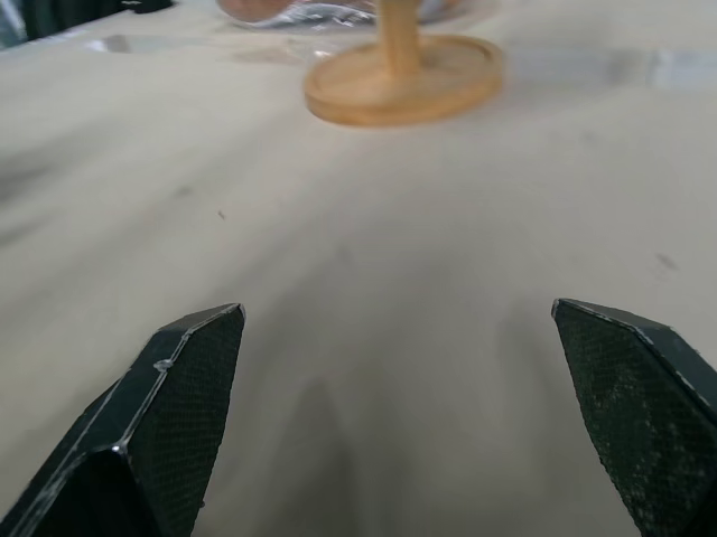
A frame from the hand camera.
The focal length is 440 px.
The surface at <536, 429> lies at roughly 97 mm from the camera.
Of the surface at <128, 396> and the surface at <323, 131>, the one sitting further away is the surface at <323, 131>.
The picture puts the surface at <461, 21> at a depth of 350 mm.
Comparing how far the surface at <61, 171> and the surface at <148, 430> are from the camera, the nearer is the surface at <148, 430>.
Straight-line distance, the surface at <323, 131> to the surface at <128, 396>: 201 mm.
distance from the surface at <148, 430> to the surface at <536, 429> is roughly 79 mm
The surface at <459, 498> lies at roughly 91 mm from the camera.
